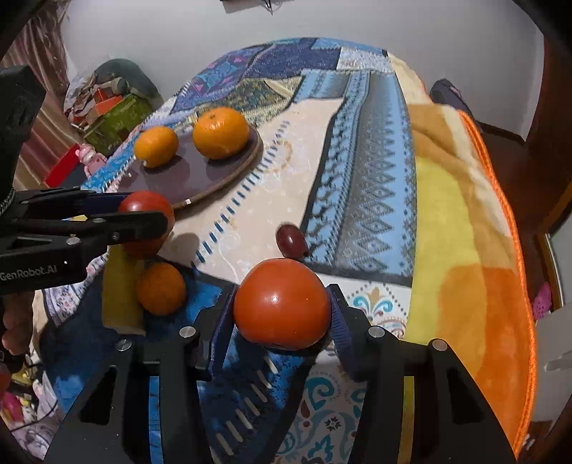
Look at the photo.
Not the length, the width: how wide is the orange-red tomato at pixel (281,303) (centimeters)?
4.4
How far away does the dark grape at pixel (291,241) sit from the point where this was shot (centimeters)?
14.8
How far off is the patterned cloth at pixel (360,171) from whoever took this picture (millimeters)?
168
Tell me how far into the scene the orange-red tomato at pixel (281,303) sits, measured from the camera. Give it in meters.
0.087
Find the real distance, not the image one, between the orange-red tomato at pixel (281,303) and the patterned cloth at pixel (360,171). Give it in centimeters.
13.3
